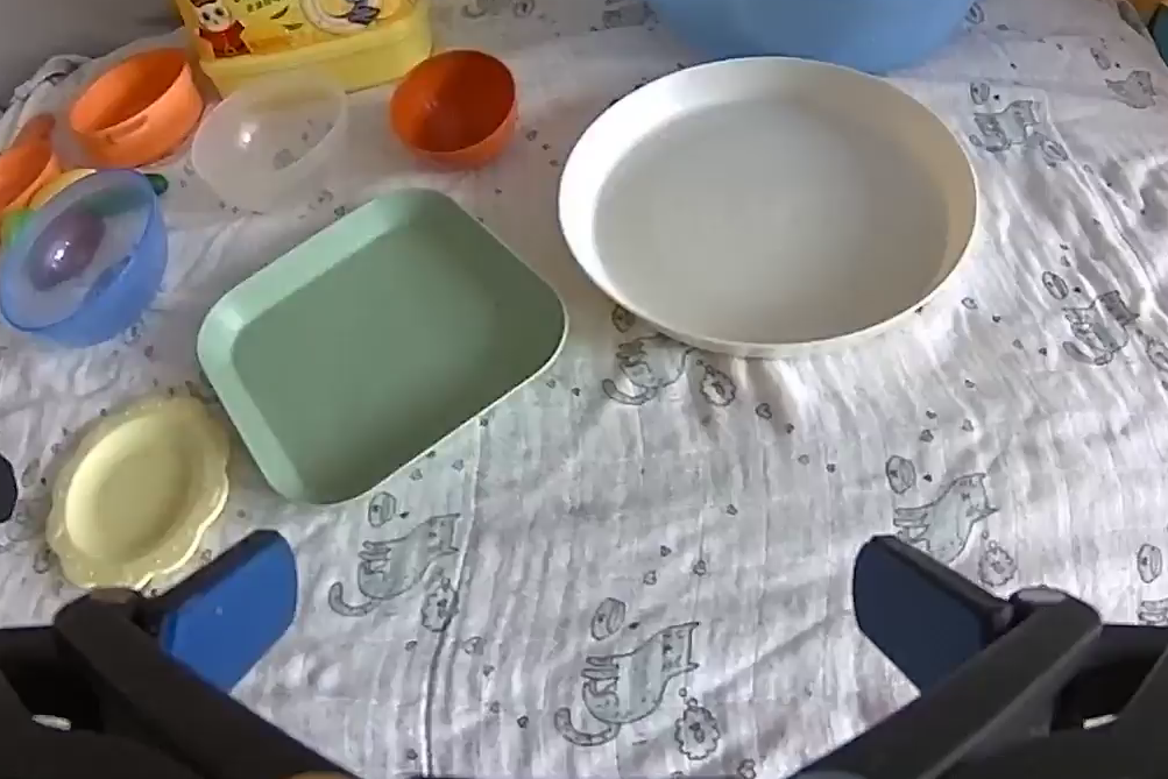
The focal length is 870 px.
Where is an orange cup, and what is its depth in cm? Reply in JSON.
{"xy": [154, 107], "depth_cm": 47.8}
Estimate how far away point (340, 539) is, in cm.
31.5
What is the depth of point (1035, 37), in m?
0.440
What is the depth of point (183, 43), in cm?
58.9
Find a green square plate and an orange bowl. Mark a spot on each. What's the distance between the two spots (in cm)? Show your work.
Green square plate: at (400, 323), depth ≈ 38.1 cm
Orange bowl: at (452, 107), depth ≈ 44.7 cm
Gap in the image plane ≈ 11.6 cm
Depth gap = 44.7 - 38.1 = 6.6 cm
Straight-line distance = √(gap in the image plane² + depth gap²) = √(11.6² + 6.6²) = 13.3 cm
